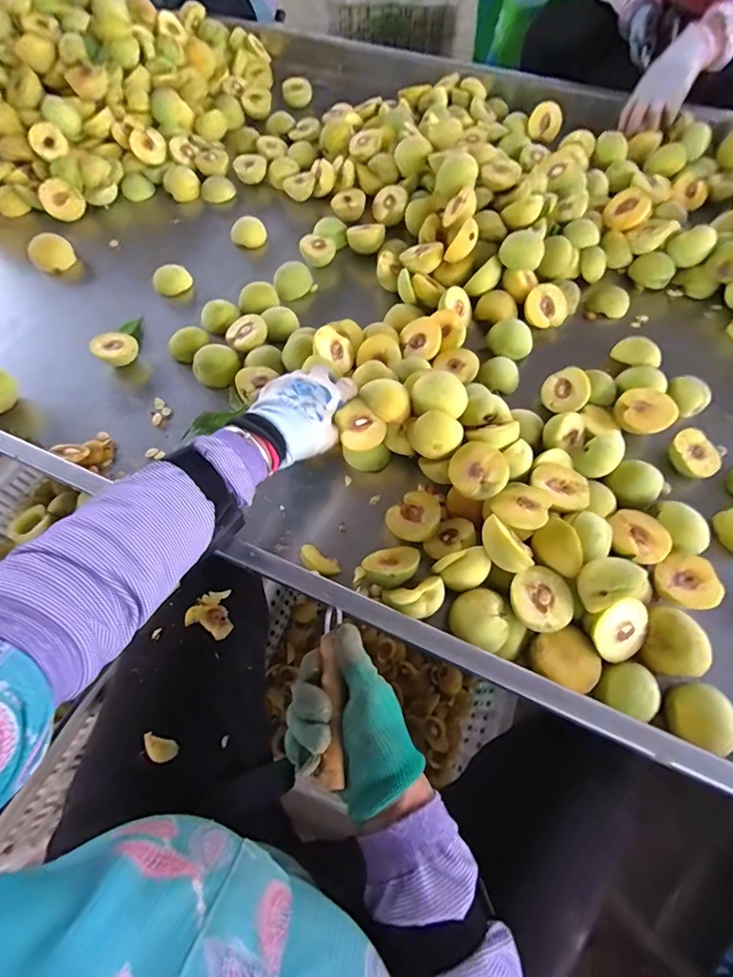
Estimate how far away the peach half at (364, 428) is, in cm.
48.3
